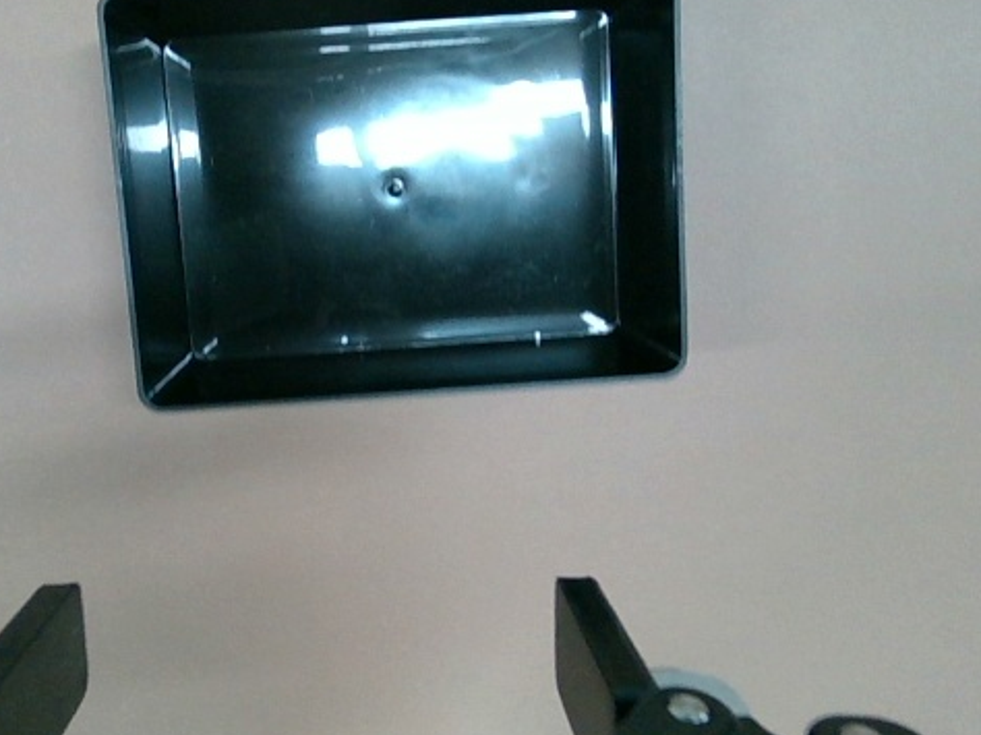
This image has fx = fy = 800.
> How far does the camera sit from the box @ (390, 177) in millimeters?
About 546 millimeters.
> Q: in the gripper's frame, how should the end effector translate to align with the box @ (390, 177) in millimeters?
Right 26 millimeters; up 101 millimeters.
